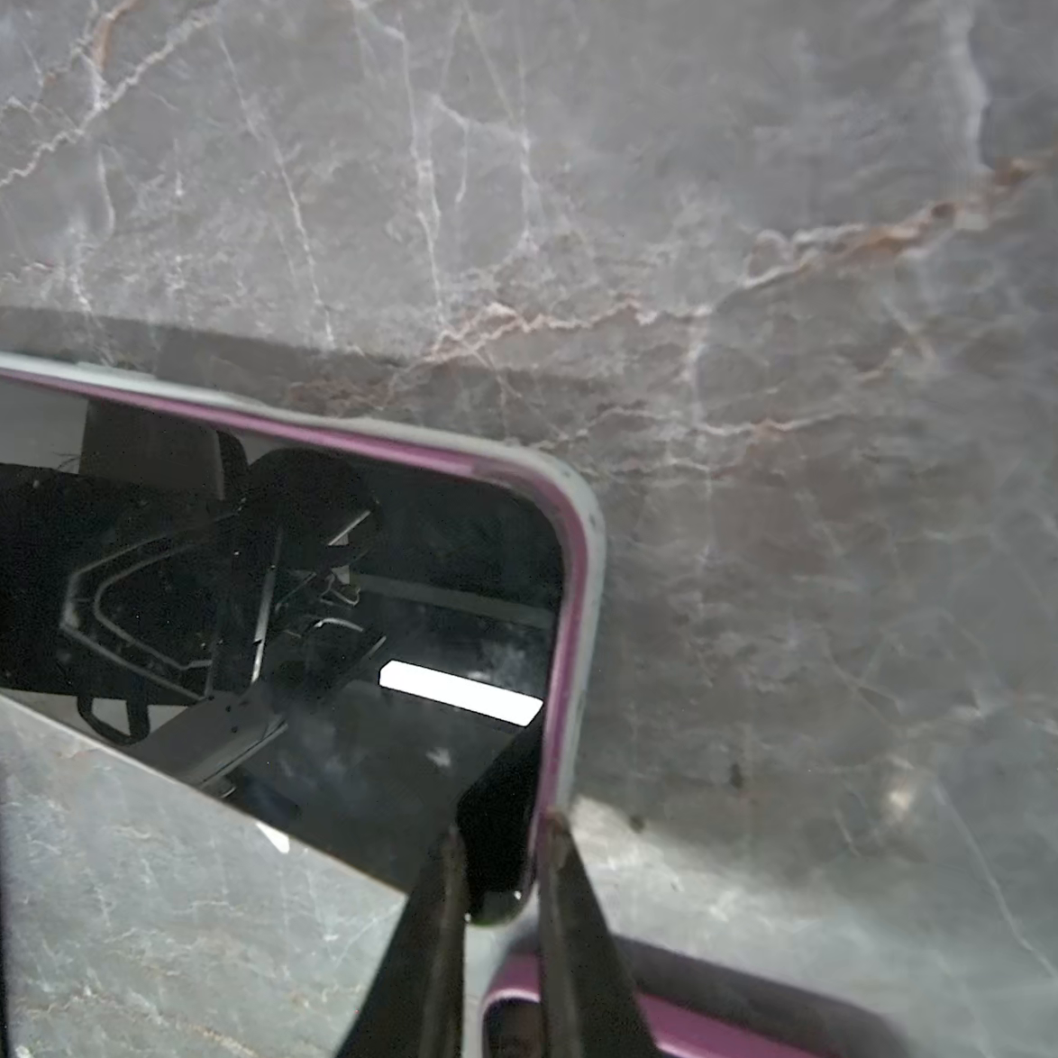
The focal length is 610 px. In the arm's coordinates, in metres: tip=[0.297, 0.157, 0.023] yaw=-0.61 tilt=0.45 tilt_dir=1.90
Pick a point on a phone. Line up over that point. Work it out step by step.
Phone: at (287, 599)
Where the gripper would land: (510, 827)
Gap right in the picture ≈ -0.044 m
Gap up in the picture ≈ 0.031 m
Picture right, in the arm's axes = (cos(yaw), sin(yaw)) = (cos(-0.61), sin(-0.61)) = (0.820, -0.573)
Picture up, in the arm's axes = (-sin(yaw), cos(yaw)) = (0.573, 0.820)
Move = gap right * picture right + gap up * picture up = -0.044 * (0.820, -0.573) + 0.031 * (0.573, 0.820) = (-0.018, 0.051) m
New position = tip + move = (0.297, 0.157) + (-0.018, 0.051) = (0.279, 0.208) m
Distance to move = sqrt((-0.018)^2 + 0.051^2) = 0.054 m
Lined up before moving (within 0.02 m)? 0.054 >= 0.02, so no
